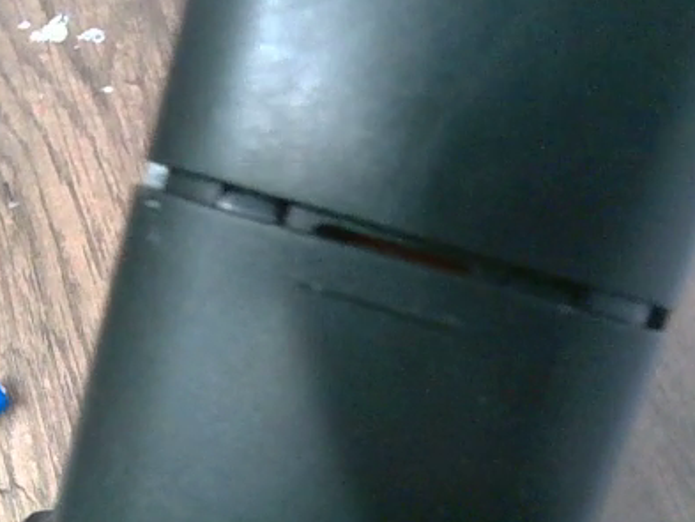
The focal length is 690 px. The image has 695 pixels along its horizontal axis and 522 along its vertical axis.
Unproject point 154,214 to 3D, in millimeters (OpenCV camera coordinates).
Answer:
(-17, -4, 59)

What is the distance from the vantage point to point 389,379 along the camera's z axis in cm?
5.7

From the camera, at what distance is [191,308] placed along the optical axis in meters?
0.06

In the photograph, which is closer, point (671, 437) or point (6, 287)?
point (6, 287)

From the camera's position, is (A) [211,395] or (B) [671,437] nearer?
(A) [211,395]

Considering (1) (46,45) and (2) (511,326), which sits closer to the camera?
(2) (511,326)

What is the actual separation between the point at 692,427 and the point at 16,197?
0.838 ft

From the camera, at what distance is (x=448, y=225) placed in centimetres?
5.8

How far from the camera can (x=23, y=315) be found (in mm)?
205

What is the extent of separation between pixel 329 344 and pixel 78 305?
0.18m

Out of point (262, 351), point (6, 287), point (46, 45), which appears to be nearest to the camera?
point (262, 351)

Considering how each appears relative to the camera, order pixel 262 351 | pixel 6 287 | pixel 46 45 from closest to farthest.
pixel 262 351, pixel 6 287, pixel 46 45

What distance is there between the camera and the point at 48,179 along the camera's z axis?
0.743ft

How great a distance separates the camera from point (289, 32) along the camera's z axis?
0.189 feet

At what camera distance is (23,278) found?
21.0cm

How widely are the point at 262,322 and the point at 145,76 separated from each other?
0.22 metres

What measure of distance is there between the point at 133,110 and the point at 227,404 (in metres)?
0.21

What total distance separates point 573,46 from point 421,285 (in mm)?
22

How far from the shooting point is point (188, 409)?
0.06m

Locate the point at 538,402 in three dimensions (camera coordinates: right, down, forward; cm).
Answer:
(1.6, 1.2, 6.0)

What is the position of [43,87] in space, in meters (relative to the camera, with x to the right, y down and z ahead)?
(-0.110, -0.063, 0.240)

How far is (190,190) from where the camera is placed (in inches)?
2.35

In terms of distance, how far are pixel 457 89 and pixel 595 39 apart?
0.038ft
